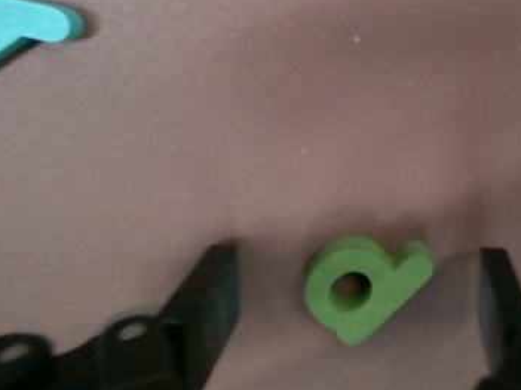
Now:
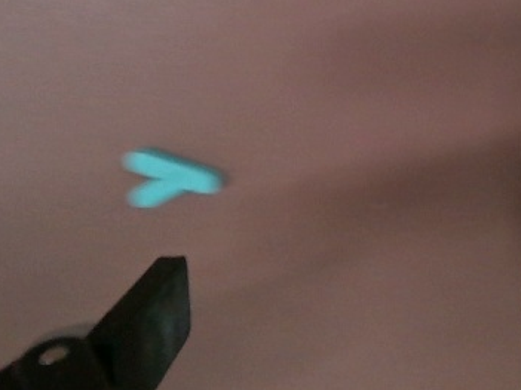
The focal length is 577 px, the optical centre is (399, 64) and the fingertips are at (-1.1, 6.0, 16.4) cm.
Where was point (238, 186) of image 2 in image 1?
[114, 33]
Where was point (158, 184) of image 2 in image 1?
out of view
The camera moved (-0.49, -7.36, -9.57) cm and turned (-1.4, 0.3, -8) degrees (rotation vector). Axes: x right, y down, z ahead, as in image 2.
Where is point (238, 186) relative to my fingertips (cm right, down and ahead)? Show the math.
Match in image 1: (114, 33)
Lens distortion: small
Without the rotation = (114, 33) rotated by (1.4, -0.3, 8) degrees = (118, -21)
Parallax in y = -21 - 186 = -207 px
Pixels from centre = -21 - 64 = -85 px
Depth = (focal length * move down - pixels from centre * move ahead) / parallax = (577 * (-7.36) - (-85) * (-9.57)) / (-207) = (-4246.72 - 813.45) / (-207) = -5060.17 / (-207) = 24.4 cm
Right of the camera = (x - centre x) * depth / focal length = (238 - 399) * 24.4 / 577 = -6.8 cm
Down from the camera = (y - centre y) * depth / focal length = (186 - 64) * 24.4 / 577 = 5.2 cm
From the fingertips = (right, down, depth) - fingertips = (-6.8, 5.2, 24.4) - (-1.1, 6.0, 16.4) = (-5.7, -0.8, 8.0) cm
Is that point where the fingertips would close? no
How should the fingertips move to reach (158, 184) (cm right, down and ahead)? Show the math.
Match in image 1: out of view, so can't triangulate
Depth by eye ≈ 23.1 cm
Right of the camera = (x - centre x) * depth / focal length = (158 - 399) * 23.1 / 577 = -9.6 cm
Down from the camera = (y - centre y) * depth / focal length = (184 - 64) * 23.1 / 577 = 4.8 cm
From the fingertips = (right, down, depth) - fingertips = (-9.6, 4.8, 23.1) - (-1.1, 6.0, 16.4) = (-8.5, -1.2, 6.7) cm
Is that point where the fingertips would close? no
